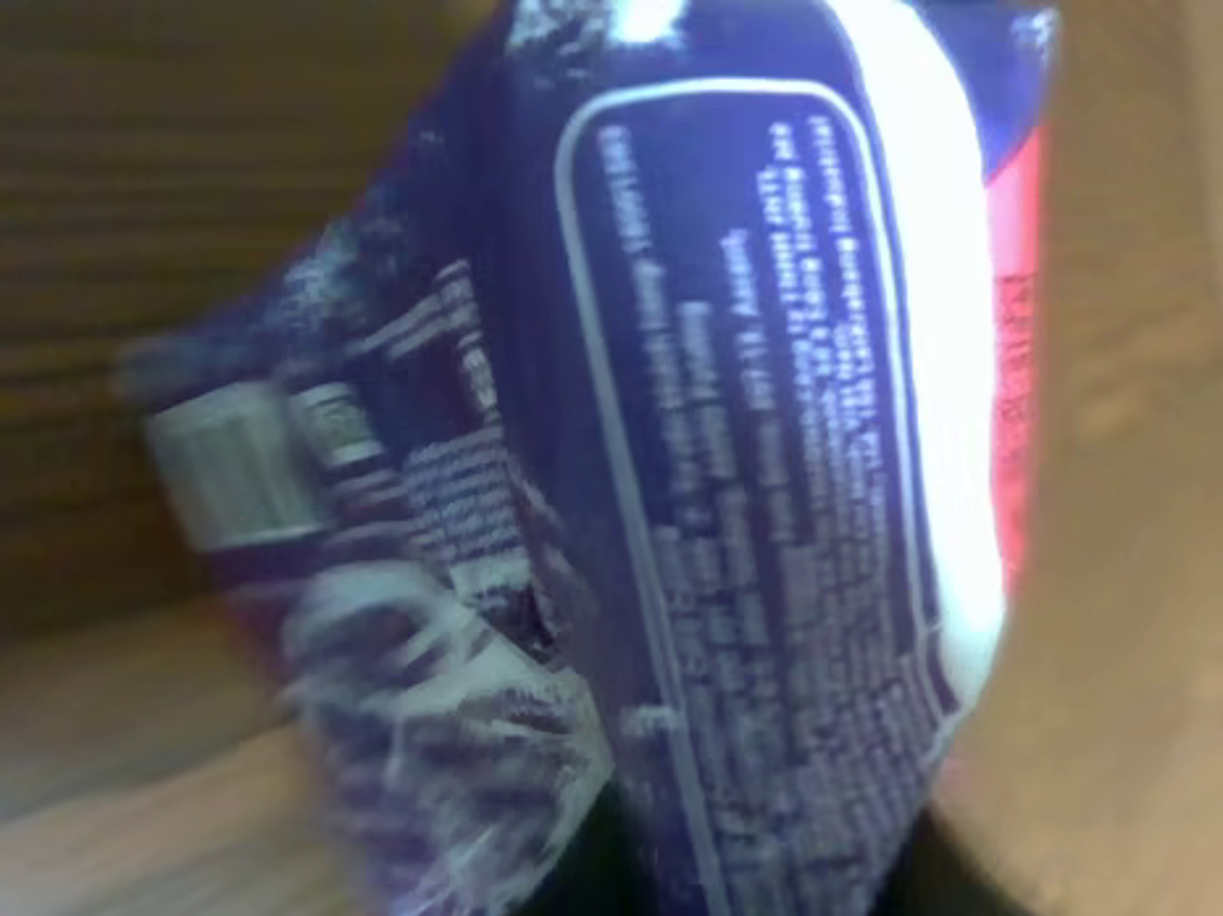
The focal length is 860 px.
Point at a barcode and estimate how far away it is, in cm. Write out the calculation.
Pixel: (245, 498)
Opposite edges: (207, 396), (262, 544)
Apparent span = sqrt((262 - 207)^2 + (544 - 396)^2) = 158 px
Real span: about 2.6 cm
Distance = focal length * real span / apparent span = 860 * 2.6 / 158 = 14.2 cm
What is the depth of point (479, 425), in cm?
14.8
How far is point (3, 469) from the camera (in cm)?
12.2
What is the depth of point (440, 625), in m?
0.150
